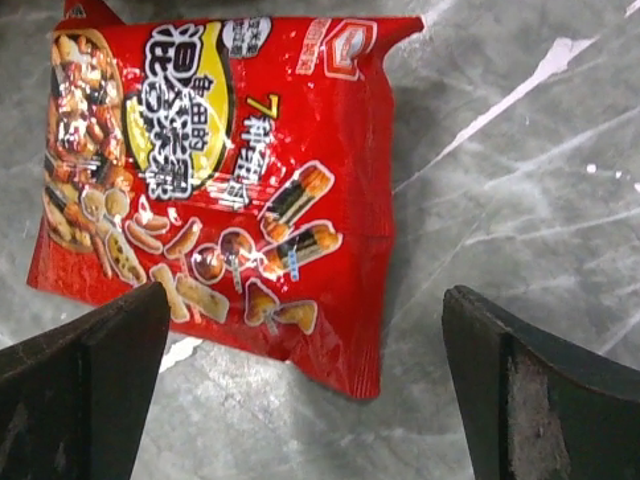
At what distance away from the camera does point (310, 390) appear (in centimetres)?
16.8

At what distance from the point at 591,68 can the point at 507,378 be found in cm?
10.0

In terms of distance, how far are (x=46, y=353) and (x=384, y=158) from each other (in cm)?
9.8

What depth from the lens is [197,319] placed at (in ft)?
0.54

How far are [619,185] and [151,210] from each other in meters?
0.14

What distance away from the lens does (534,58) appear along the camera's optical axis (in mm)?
155

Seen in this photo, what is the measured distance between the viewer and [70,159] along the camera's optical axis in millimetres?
171

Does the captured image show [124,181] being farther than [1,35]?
No

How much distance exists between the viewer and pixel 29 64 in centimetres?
23.4

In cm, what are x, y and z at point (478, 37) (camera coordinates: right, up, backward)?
(5.0, 6.4, -16.2)

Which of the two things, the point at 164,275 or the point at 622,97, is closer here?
the point at 622,97

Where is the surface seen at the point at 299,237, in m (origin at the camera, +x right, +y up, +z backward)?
(-0.006, 0.001, -0.145)

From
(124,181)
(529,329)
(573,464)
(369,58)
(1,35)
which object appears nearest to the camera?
(573,464)

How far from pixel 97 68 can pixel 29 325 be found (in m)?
0.12

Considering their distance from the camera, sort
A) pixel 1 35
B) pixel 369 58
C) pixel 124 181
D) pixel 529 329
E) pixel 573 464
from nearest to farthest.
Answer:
1. pixel 573 464
2. pixel 529 329
3. pixel 369 58
4. pixel 124 181
5. pixel 1 35

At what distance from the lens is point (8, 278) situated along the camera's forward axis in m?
0.22

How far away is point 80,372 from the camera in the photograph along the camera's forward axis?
9.4 cm

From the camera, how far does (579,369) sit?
0.277ft

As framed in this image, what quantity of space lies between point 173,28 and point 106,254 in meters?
0.08

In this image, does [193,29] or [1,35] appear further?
[1,35]

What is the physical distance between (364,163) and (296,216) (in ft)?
0.08

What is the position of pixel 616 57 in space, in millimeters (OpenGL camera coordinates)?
(85, 52, -146)

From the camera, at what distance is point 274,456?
0.17m
